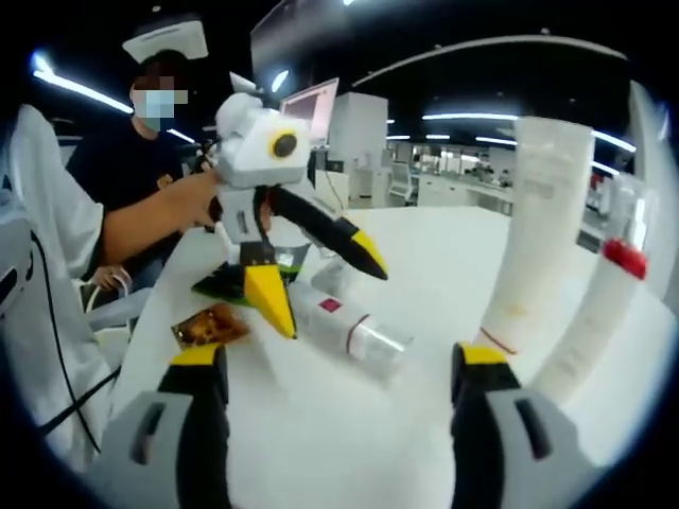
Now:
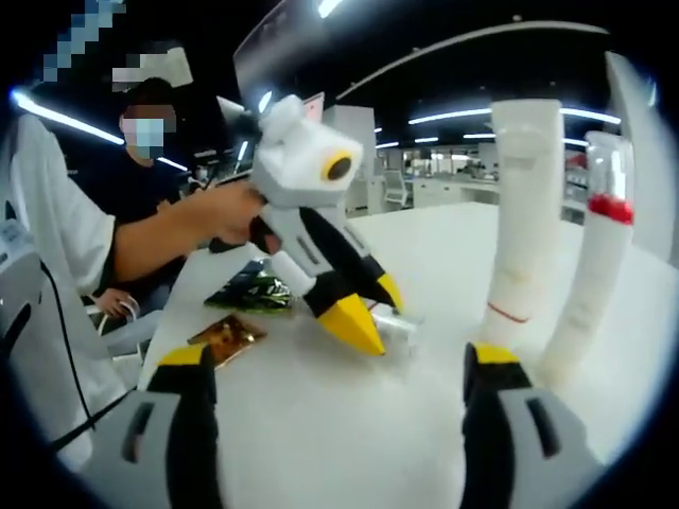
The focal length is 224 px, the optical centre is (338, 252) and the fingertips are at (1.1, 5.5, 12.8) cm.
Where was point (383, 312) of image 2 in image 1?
[374, 325]
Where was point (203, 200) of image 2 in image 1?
[186, 183]
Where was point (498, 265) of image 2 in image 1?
[498, 290]
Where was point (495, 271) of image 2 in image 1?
[495, 295]
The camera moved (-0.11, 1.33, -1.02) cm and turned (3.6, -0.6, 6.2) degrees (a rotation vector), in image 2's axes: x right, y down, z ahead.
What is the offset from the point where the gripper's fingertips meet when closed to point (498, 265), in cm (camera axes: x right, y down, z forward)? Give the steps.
Match in image 1: (498, 290)
Lens distortion: too large to triangulate
Depth by eye: about 13.5 cm
Right of the camera: about 11.8 cm
Down from the camera: about 0.9 cm
From the fingertips = (right, down, depth) - fingertips = (11.8, 0.9, 13.5) - (1.1, 5.5, 12.8) = (10.7, -4.6, 0.7) cm
Between the fingers? no
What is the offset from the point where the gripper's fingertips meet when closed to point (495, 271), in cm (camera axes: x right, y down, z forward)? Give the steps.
Match in image 1: (495, 295)
Lens distortion: too large to triangulate
Depth by eye: about 13.8 cm
Right of the camera: about 11.9 cm
Down from the camera: about 1.4 cm
From the fingertips = (right, down, depth) - fingertips = (11.9, 1.4, 13.8) - (1.1, 5.5, 12.8) = (10.8, -4.1, 1.0) cm
Between the fingers? no
